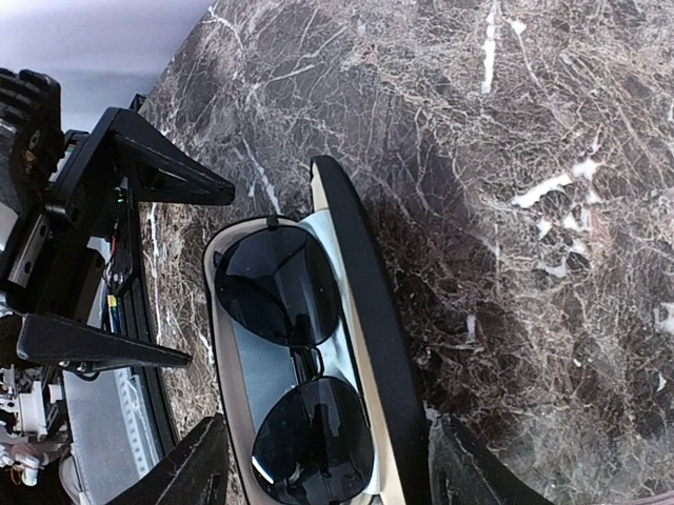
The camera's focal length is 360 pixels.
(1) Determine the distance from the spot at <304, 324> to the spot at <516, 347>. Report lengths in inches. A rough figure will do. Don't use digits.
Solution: four inches
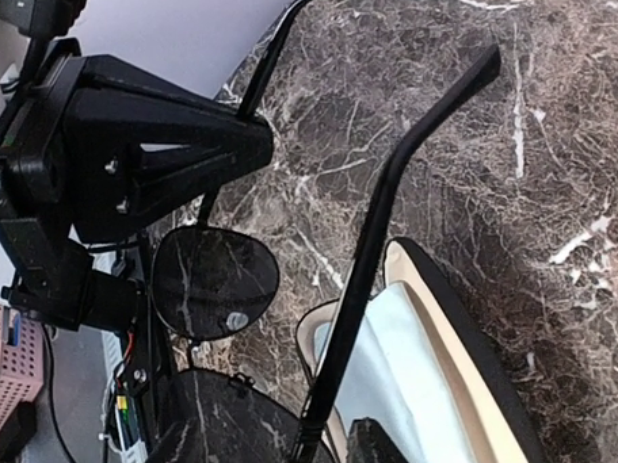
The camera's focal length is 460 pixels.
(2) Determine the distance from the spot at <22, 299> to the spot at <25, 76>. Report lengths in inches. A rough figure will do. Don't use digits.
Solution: twelve inches
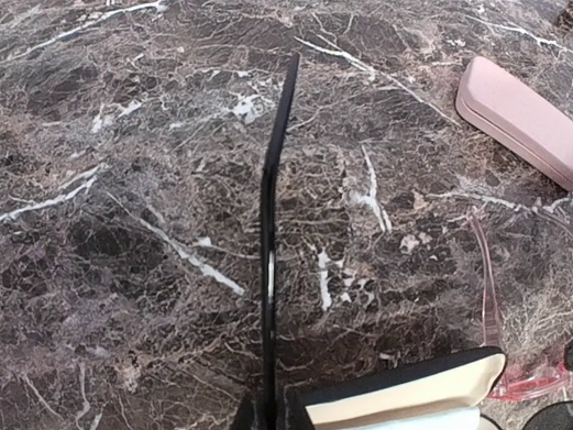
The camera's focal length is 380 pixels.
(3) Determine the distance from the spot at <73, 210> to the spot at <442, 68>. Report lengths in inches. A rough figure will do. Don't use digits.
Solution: fourteen inches
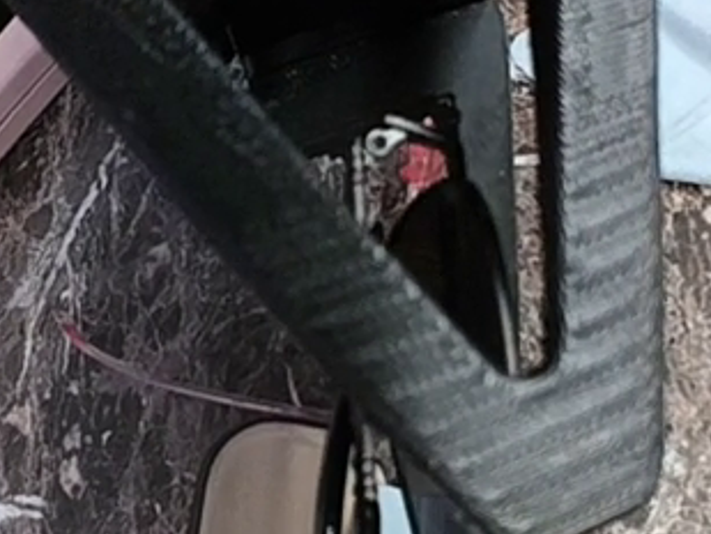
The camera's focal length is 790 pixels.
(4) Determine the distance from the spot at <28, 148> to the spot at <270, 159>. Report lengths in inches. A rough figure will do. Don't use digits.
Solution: thirteen inches
